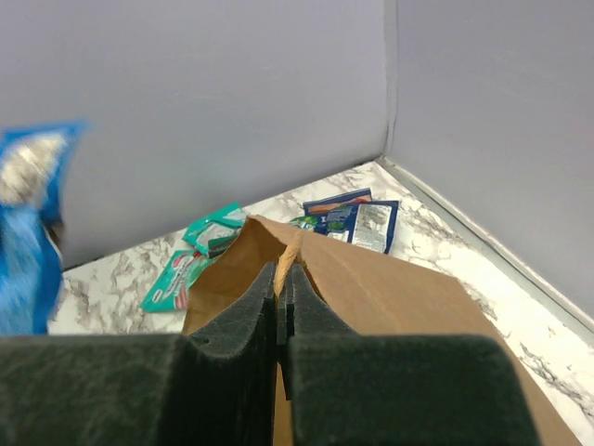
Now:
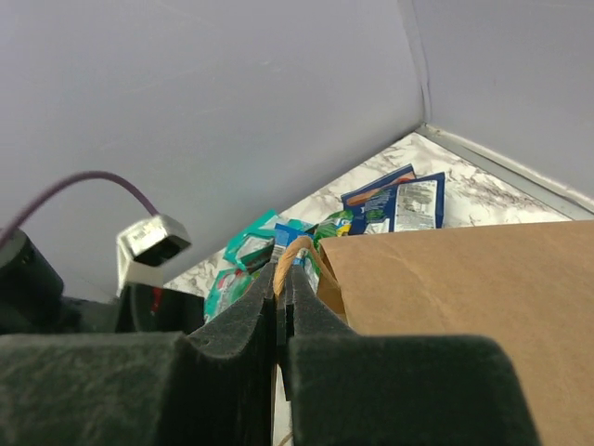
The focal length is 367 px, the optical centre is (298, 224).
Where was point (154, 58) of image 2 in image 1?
[164, 35]
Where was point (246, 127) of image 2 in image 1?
[231, 121]
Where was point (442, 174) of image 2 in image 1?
[396, 202]
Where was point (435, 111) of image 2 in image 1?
[395, 147]
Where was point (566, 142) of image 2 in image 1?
[494, 198]
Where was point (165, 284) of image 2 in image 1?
[114, 254]
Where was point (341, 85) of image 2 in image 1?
[323, 104]
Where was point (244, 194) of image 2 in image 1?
[213, 182]
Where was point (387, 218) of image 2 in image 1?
[346, 230]
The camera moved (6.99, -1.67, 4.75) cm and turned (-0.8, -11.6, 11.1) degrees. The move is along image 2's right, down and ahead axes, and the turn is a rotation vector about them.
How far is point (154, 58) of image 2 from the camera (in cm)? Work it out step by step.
Same point in image 1: (164, 35)
Lens distortion: small
Corrected for the turn = (164, 35) rotated by (0.8, 11.6, -11.1) degrees = (211, 61)
Disparity in x = 211 − 154 = 57 px
Pixels from centre = 211 − 298 = -87 px
Depth = (focal length × move right − pixels from centre × move ahead) ÷ disparity = (367 × 6.99 − (-87) × 4.75) ÷ 57 = (2565.33 − (-413.25)) ÷ 57 = 2978.58 ÷ 57 = 52.3 cm
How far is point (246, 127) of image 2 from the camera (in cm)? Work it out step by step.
Same point in image 1: (231, 121)
Lens distortion: small
Corrected for the turn = (231, 121) rotated by (0.8, 11.6, -11.1) degrees = (287, 125)
Disparity in x = 287 − 246 = 41 px
Pixels from centre = 287 − 298 = -11 px
Depth = (focal length × move right − pixels from centre × move ahead) ÷ disparity = (367 × 6.99 − (-11) × 4.75) ÷ 41 = (2565.33 − (-52.25)) ÷ 41 = 2617.58 ÷ 41 = 63.8 cm
